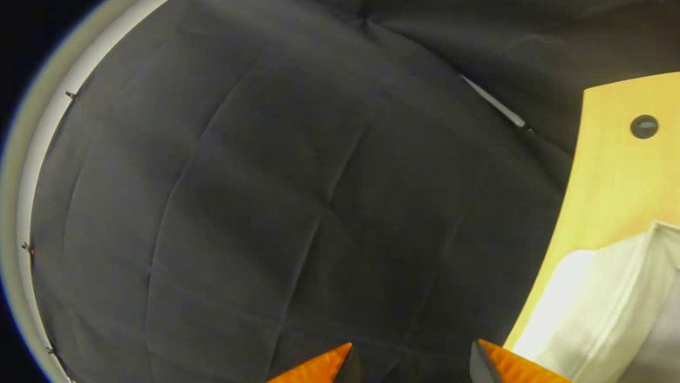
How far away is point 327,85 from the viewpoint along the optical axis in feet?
2.381

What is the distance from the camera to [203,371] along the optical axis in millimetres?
597

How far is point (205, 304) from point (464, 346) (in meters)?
0.814

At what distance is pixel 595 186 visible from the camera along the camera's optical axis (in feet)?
1.089

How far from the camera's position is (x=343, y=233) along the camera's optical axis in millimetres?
730

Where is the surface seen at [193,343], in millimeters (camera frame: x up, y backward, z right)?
(-431, -605, -439)

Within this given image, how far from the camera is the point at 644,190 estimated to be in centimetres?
23.1

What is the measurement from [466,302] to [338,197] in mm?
528

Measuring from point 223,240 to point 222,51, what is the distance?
0.586 m

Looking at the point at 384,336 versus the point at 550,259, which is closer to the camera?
the point at 550,259

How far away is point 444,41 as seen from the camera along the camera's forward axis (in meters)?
0.637

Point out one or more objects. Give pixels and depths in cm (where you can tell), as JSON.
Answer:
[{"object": "white storage box", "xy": [675, 319]}, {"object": "light wooden table", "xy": [630, 169], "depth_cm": 26.8}]

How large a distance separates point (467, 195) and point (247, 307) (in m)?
0.685

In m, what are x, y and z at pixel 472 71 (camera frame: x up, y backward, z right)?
(0.413, -0.691, 0.345)

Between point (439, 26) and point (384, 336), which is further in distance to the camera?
point (384, 336)

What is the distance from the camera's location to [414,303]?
28.86 inches

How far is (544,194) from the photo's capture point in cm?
75.2
